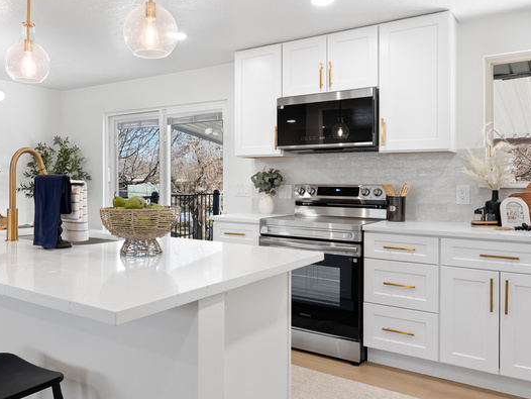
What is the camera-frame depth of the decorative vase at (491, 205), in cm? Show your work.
Edges: (497, 189), (497, 225)
True size across the view ≈ 23.3 cm
Apparent size = 225 - 189 = 36 px
Focal length ≈ 460 px
Distance from the camera = focal length × true size / apparent size = 460 × 23.3 / 36 = 297.7 cm
